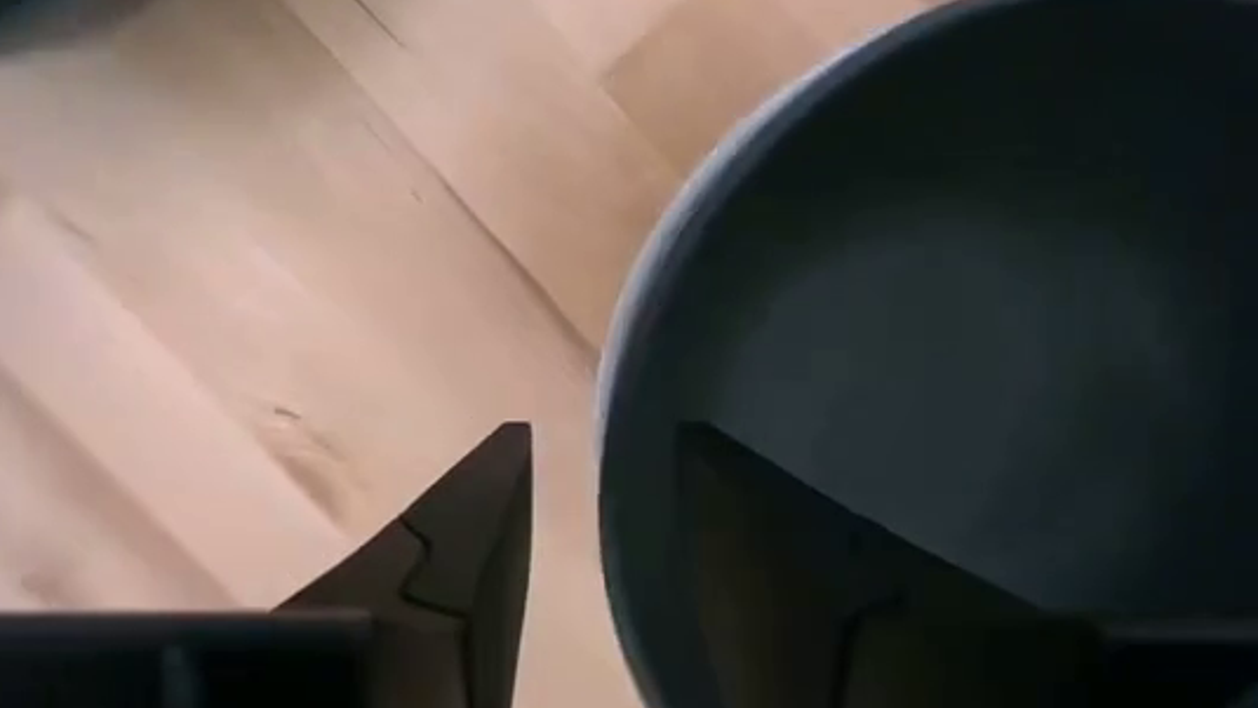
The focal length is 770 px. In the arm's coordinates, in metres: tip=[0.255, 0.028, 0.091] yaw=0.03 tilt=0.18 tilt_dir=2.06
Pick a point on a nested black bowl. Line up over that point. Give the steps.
Nested black bowl: pixel (972, 339)
Where the gripper would land: (615, 395)
Offset right in the picture ≈ 0.078 m
Offset up in the picture ≈ 0.003 m
Picture right, in the arm's axes = (cos(yaw), sin(yaw)) = (cos(0.03), sin(0.03)) = (1.000, 0.030)
Picture up, in the arm's axes = (-sin(yaw), cos(yaw)) = (-0.030, 1.000)
Move = offset right · picture right + offset up · picture up = 0.078 · (1.000, 0.030) + 0.003 · (-0.030, 1.000) = (0.078, 0.005) m
New position = tip + move = (0.255, 0.028) + (0.078, 0.005) = (0.333, 0.033) m
Distance to move = √(0.078² + 0.005²) = 0.078 m
Lined up to begin with (within 0.02 m)? 0.078 ≥ 0.02, so no
